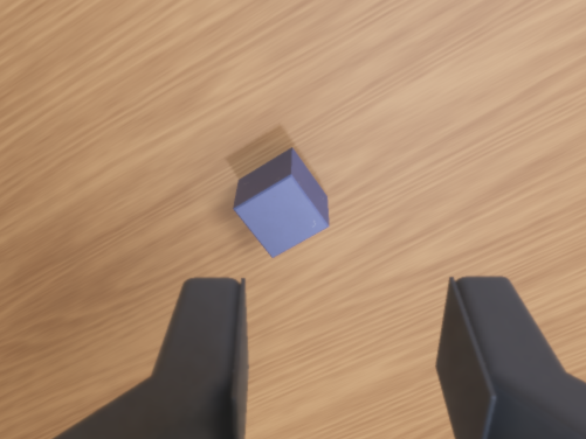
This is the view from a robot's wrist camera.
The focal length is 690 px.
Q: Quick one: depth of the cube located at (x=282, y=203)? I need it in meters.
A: That's 0.23 m.
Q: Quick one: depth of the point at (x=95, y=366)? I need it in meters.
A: That's 0.30 m.
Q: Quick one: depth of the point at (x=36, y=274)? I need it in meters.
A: That's 0.28 m.
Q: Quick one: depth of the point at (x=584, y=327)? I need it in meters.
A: That's 0.28 m.
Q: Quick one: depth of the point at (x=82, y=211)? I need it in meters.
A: That's 0.26 m.
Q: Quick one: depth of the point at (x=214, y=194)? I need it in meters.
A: That's 0.26 m.
